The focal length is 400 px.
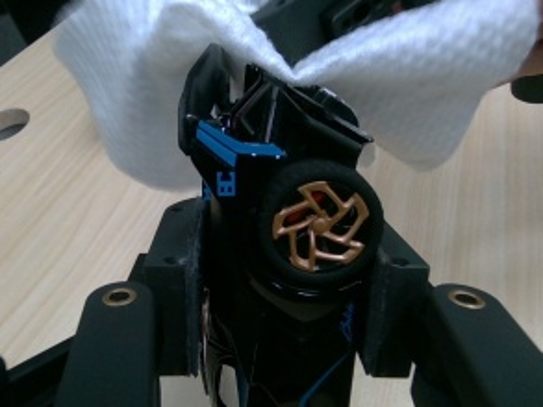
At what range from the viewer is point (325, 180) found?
7.6 cm

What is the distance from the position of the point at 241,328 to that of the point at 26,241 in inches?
9.46

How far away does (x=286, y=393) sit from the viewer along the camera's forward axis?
0.09 meters

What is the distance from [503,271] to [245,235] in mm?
211

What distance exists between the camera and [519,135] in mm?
311

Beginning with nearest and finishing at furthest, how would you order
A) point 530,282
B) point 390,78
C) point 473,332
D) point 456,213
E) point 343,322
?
point 473,332, point 343,322, point 390,78, point 530,282, point 456,213

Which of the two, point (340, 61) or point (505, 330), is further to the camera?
point (340, 61)

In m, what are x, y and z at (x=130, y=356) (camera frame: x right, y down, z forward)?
(-0.020, 0.021, 0.054)

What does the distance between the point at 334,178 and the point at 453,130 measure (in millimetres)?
69

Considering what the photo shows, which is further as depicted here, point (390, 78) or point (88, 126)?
point (88, 126)

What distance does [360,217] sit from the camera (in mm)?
78

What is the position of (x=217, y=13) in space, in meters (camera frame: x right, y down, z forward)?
(-0.013, -0.047, 0.097)

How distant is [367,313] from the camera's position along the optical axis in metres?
0.08

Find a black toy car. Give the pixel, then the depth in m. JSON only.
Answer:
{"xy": [284, 259], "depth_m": 0.076}

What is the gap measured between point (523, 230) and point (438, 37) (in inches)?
7.84

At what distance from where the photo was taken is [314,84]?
0.09 m

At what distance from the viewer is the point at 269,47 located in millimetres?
89

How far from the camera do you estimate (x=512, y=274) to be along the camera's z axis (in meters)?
0.24
